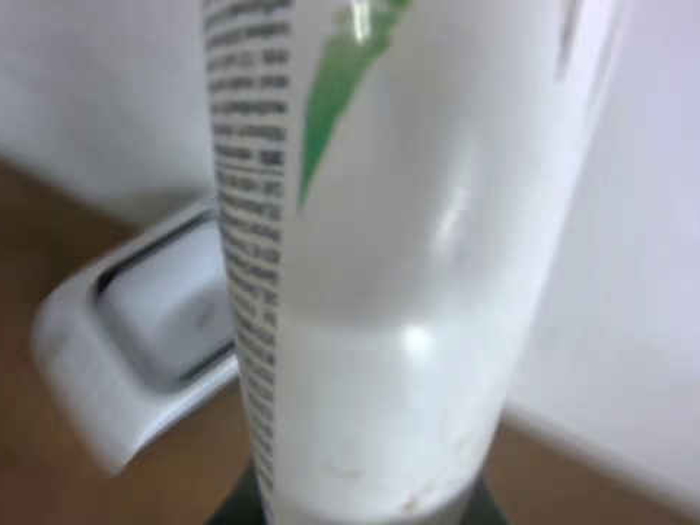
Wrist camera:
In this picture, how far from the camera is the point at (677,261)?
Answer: Looks like 23.5 cm.
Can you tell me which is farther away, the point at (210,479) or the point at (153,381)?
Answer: Farther: the point at (210,479)
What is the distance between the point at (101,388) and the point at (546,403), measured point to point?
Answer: They're about 30.3 cm apart.
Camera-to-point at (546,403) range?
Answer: Around 36.0 cm.
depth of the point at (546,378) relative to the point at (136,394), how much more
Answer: Approximately 11.2 cm.
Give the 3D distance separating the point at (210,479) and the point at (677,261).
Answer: They're about 27.5 cm apart.
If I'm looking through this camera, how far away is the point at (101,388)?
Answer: It's about 23.4 cm away.
